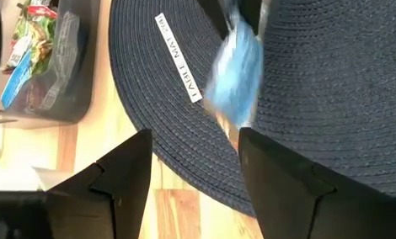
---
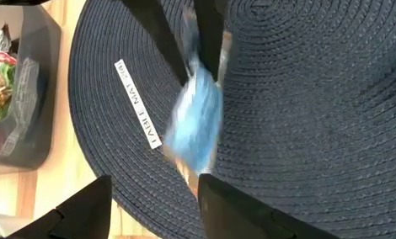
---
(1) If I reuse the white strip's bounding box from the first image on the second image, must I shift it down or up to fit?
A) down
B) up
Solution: A
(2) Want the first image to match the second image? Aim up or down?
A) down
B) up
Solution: B
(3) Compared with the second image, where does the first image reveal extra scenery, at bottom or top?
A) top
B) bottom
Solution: B
